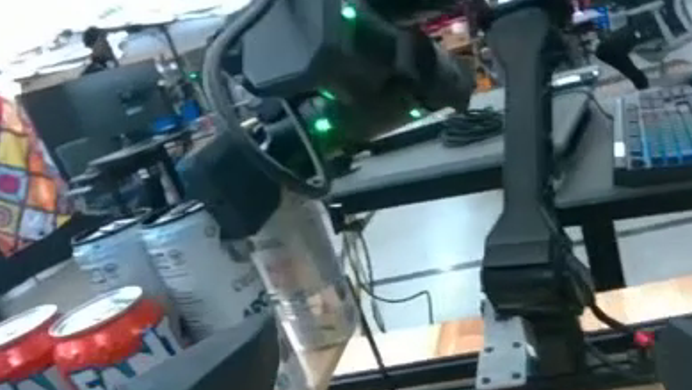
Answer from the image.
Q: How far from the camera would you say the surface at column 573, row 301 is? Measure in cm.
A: 48.5 centimetres
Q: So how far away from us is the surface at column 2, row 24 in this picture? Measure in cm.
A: 504.7 centimetres
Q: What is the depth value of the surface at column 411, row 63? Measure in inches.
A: 13.2 inches
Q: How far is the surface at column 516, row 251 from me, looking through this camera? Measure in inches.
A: 19.2 inches
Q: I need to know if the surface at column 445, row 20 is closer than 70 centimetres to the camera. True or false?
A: true
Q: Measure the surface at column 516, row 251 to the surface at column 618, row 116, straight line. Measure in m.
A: 0.626 metres
